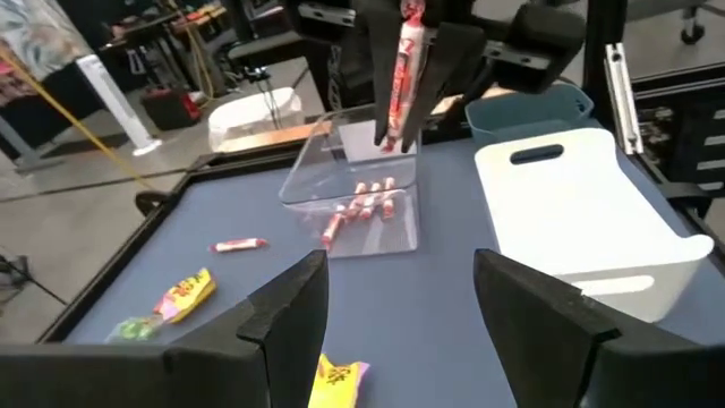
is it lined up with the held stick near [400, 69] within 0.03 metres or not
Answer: Nope
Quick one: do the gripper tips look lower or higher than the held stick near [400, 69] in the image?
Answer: Lower
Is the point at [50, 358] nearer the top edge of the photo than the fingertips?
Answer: Nope
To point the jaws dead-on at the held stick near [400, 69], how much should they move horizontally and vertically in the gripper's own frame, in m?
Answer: Right 0.009 metres; up 0.058 metres
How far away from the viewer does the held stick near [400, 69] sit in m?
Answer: Approximately 0.208 metres
